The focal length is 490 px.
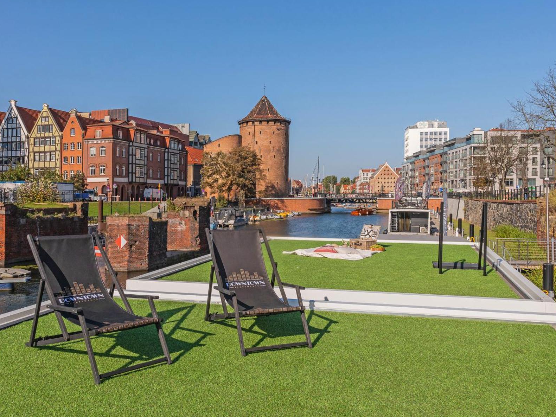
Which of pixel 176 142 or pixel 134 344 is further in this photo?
pixel 176 142

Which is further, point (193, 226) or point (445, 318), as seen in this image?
point (193, 226)

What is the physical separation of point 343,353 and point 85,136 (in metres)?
60.6

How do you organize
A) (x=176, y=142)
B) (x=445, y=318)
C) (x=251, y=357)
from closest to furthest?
(x=251, y=357) < (x=445, y=318) < (x=176, y=142)

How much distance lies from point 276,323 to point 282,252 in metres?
7.38

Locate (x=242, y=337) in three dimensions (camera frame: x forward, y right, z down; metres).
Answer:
(5.49, -0.39, 1.43)

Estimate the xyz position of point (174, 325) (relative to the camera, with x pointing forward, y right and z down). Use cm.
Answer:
(654, -138, 155)

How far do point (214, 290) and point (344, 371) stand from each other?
3.75 m

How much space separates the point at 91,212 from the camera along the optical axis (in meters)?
43.6

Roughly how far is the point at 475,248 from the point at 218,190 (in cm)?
6310

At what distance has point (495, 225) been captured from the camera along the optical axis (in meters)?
34.1

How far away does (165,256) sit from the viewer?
55.8ft

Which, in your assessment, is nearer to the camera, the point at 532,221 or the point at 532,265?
the point at 532,265

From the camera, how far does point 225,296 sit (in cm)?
558

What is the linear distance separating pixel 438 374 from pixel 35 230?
2399cm

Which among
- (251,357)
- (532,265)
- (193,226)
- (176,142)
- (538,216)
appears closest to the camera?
(251,357)

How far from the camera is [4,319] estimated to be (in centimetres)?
633

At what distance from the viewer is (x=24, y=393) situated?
417 cm

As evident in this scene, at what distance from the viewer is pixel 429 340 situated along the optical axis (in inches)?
233

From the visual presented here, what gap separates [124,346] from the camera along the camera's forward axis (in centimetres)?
557

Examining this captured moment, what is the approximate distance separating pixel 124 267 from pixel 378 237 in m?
9.87

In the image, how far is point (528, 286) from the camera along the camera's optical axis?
28.3 ft

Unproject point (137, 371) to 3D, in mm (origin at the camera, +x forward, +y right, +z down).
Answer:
(4786, -1374, 1590)
